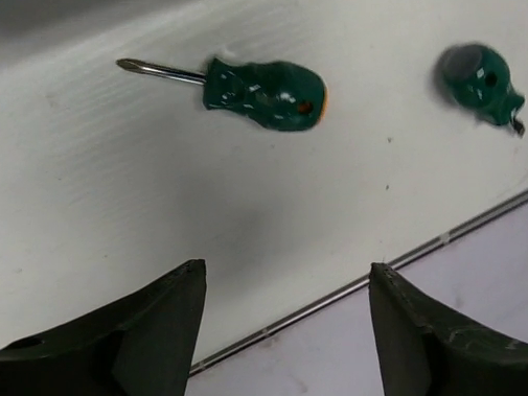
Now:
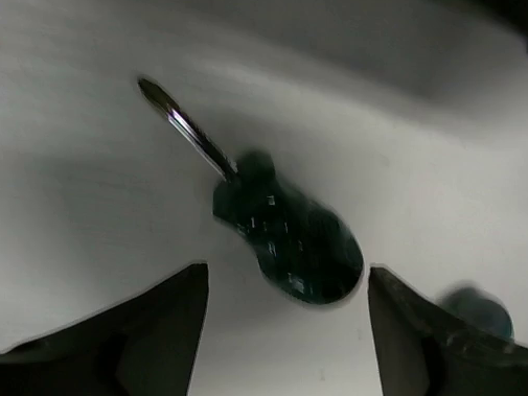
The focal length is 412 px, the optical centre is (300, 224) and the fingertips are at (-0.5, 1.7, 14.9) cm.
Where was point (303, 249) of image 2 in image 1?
[267, 94]
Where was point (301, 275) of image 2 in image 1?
[279, 110]
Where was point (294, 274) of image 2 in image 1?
[274, 112]
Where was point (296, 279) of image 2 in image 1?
[275, 114]
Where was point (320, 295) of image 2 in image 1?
[297, 114]
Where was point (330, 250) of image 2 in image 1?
[285, 83]
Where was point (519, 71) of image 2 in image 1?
out of view
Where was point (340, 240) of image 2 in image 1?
[288, 73]
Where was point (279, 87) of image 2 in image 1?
[190, 9]
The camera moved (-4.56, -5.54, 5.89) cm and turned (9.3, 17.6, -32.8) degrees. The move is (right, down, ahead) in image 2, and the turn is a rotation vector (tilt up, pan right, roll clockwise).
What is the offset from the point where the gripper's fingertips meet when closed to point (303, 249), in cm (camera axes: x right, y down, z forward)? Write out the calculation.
Same point in image 1: (267, 94)
Lens distortion: small
With the camera's turn undone = (267, 94) rotated by (-9.3, -17.6, 32.8) degrees = (204, 125)
Shift in y = 125 - 249 = -124 px
Pixels from centre = 125 - 224 = -99 px
Depth = (focal length * move down - pixels from centre * move ahead) / shift = (412 * (-5.54) - (-99) * 5.89) / (-124) = (-2282.48 - (-583.11)) / (-124) = -1699.37 / (-124) = 13.7 cm
Right of the camera = (x - centre x) * depth / focal length = (303 - 300) * 13.7 / 412 = 0.1 cm
Down from the camera = (y - centre y) * depth / focal length = (249 - 224) * 13.7 / 412 = 0.8 cm
From the fingertips = (right, down, depth) - fingertips = (0.1, 0.8, 13.7) - (-0.5, 1.7, 14.9) = (0.6, -0.9, -1.2) cm
Would the fingertips close on that exact spot? maybe
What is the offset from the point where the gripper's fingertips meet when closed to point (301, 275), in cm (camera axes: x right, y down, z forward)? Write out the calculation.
Same point in image 1: (279, 110)
Lens distortion: small
With the camera's turn undone = (279, 110) rotated by (-9.3, -17.6, 32.8) degrees = (205, 144)
Shift in y = 144 - 275 = -131 px
Pixels from centre = 144 - 224 = -80 px
Depth = (focal length * move down - pixels from centre * move ahead) / shift = (412 * (-5.54) - (-80) * 5.89) / (-131) = (-2282.48 - (-471.2)) / (-131) = -1811.28 / (-131) = 13.8 cm
Right of the camera = (x - centre x) * depth / focal length = (301 - 300) * 13.8 / 412 = 0.0 cm
Down from the camera = (y - centre y) * depth / focal length = (275 - 224) * 13.8 / 412 = 1.7 cm
From the fingertips = (right, down, depth) - fingertips = (0.0, 1.7, 13.8) - (-0.5, 1.7, 14.9) = (0.5, 0.0, -1.1) cm
Would the fingertips close on that exact spot? yes
